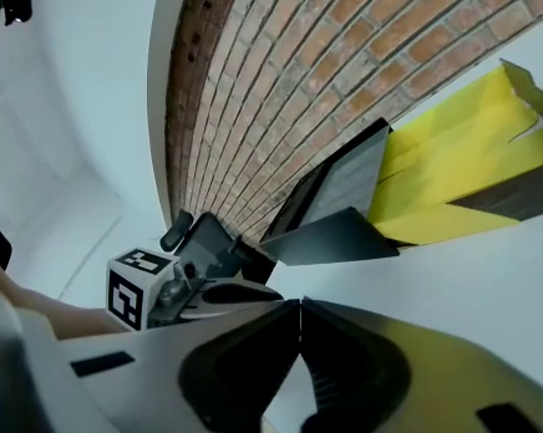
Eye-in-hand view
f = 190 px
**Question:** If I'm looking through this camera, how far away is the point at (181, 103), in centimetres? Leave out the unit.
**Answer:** 69.7

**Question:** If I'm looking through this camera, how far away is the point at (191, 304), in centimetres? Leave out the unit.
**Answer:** 18.5

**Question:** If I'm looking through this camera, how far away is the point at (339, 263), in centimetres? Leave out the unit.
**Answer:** 24.7

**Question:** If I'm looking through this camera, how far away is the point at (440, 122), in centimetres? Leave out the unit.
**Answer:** 17.9

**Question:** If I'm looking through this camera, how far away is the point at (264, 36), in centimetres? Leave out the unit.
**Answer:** 36.8

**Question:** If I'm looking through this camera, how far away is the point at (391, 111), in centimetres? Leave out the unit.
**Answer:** 35.6

